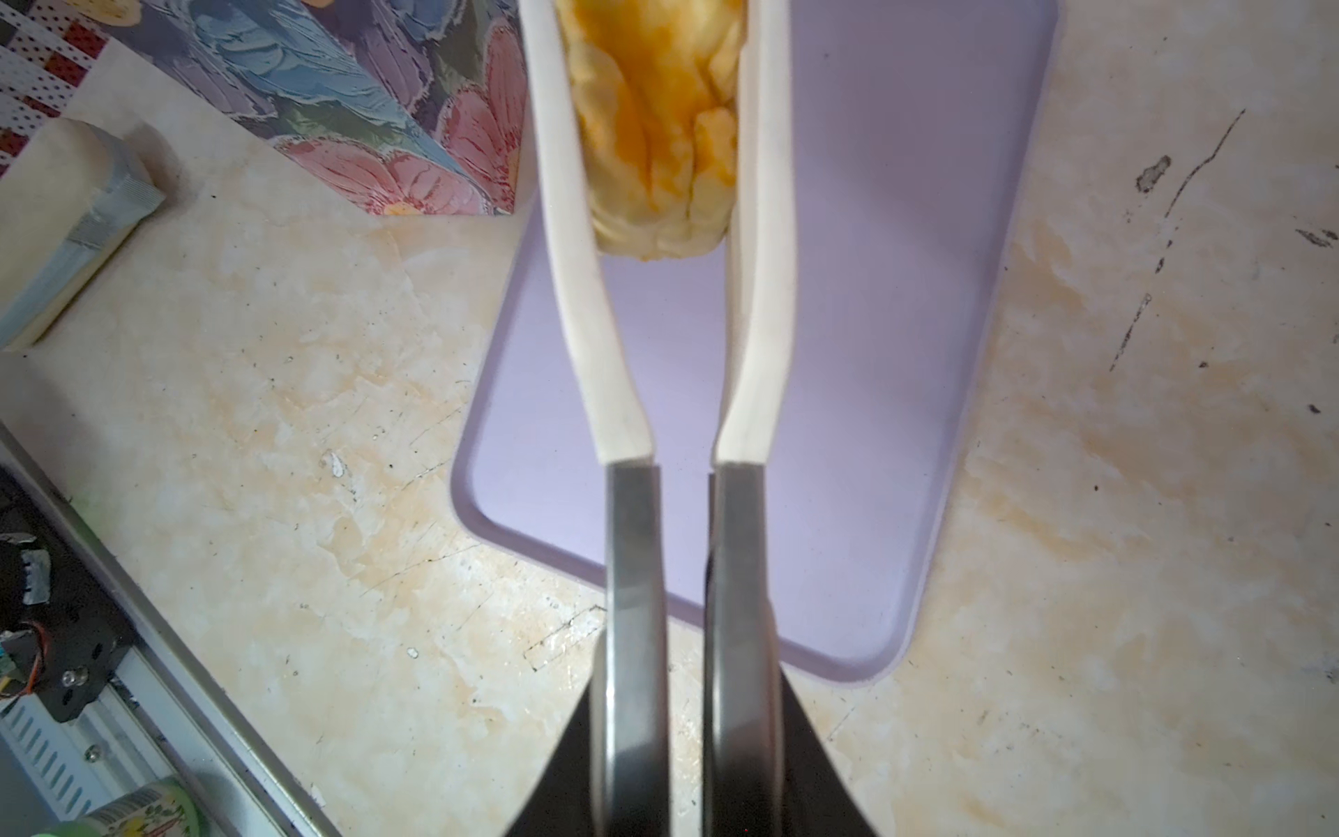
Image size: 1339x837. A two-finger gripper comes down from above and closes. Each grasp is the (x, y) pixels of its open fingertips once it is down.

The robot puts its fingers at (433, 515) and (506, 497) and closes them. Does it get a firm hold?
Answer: Yes

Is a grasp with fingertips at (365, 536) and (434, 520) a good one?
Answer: No

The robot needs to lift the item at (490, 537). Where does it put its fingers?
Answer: [[428, 514], [505, 489]]

